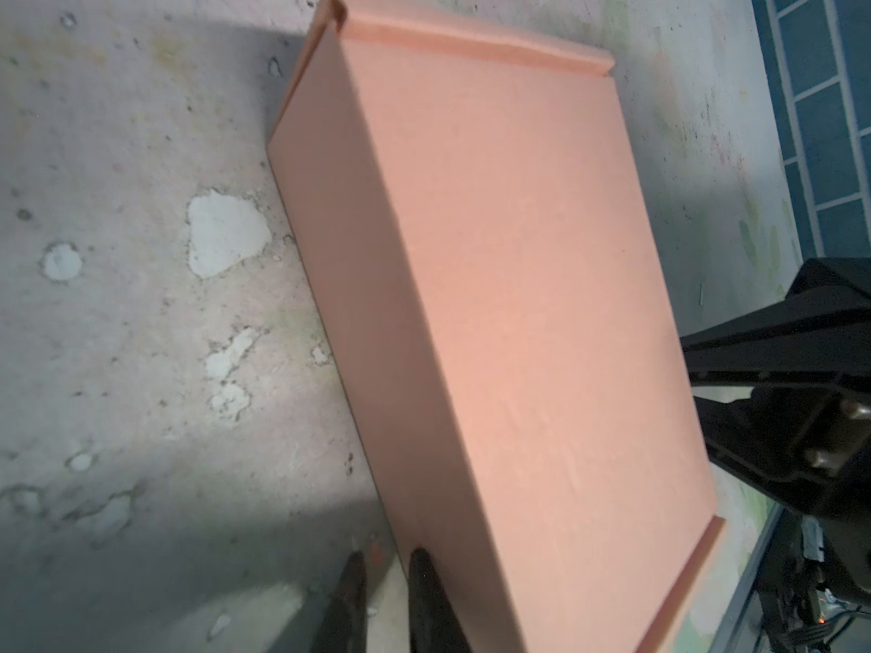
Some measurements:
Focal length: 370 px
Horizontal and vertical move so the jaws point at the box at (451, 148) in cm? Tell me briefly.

Shift it 1.6 centimeters to the right and 9.0 centimeters up.

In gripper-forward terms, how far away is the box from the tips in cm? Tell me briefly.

3.0 centimeters.

